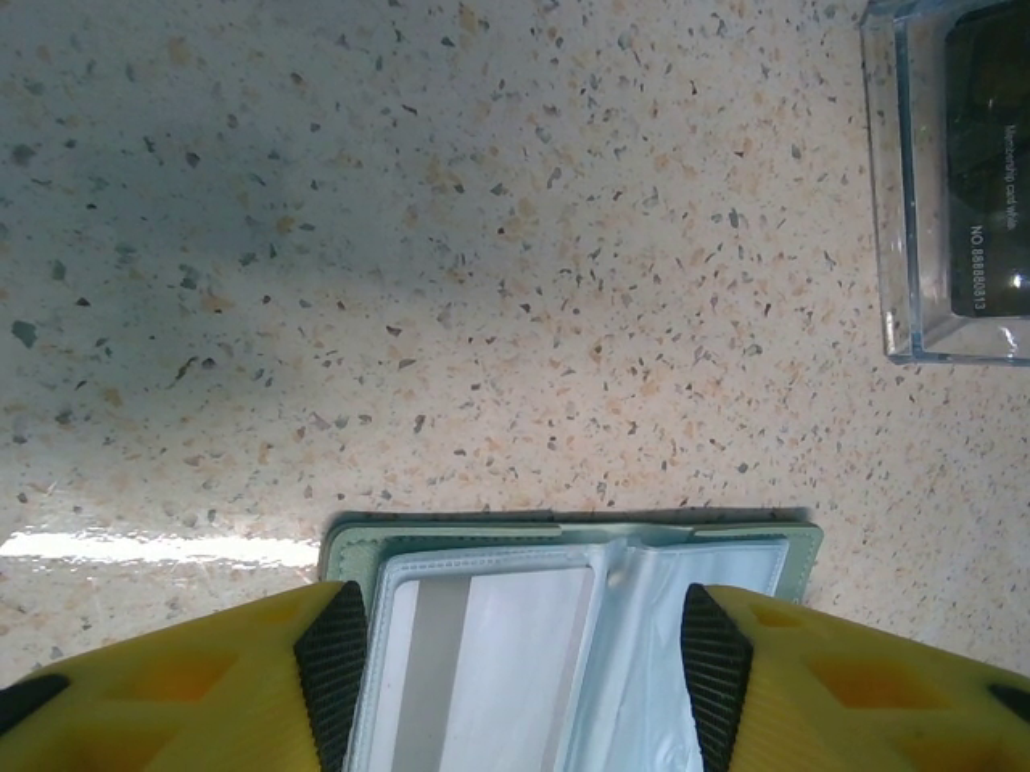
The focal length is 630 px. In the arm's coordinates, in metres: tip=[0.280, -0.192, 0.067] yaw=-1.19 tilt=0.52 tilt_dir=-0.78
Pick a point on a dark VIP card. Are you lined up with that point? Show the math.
Dark VIP card: pixel (988, 41)
Spot straight below the gripper: (407, 476)
Offset right in the image ≈ 0.156 m
Offset up in the image ≈ 0.100 m
Image right, in the arm's axes = (cos(yaw), sin(yaw)) = (cos(-1.19), sin(-1.19)) = (0.372, -0.928)
Image up, in the arm's axes = (-sin(yaw), cos(yaw)) = (0.928, 0.372)
Move = offset right * image right + offset up * image up = 0.156 * (0.372, -0.928) + 0.100 * (0.928, 0.372) = (0.151, -0.108) m
New position = tip + move = (0.280, -0.192) + (0.151, -0.108) = (0.431, -0.300) m
Length of the move = sqrt(0.151^2 + (-0.108)^2) = 0.186 m
Lined up (within 0.02 m)? 0.186 >= 0.02, so no
